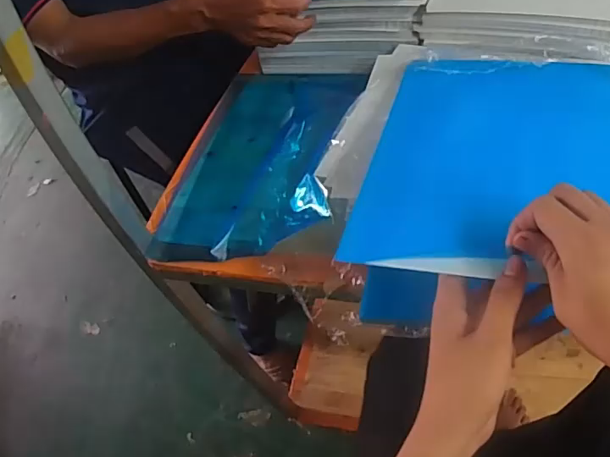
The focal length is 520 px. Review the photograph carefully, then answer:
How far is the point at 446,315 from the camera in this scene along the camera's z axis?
0.331 m

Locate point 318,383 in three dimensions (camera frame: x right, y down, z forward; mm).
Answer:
(20, 333, 1096)

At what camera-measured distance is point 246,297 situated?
3.470ft

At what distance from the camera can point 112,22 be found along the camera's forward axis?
0.649m

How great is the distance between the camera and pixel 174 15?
629 mm

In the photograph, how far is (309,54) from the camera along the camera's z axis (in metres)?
0.732

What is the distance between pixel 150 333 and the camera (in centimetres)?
150.7

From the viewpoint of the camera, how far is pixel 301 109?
0.706 m

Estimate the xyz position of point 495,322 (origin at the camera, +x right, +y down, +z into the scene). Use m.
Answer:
(0.115, 0.058, 0.298)

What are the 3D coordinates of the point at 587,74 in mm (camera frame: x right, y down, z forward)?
(316, -186, 518)

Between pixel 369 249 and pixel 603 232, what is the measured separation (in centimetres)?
15.6

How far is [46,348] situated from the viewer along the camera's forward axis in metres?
1.526

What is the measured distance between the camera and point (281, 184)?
2.042ft
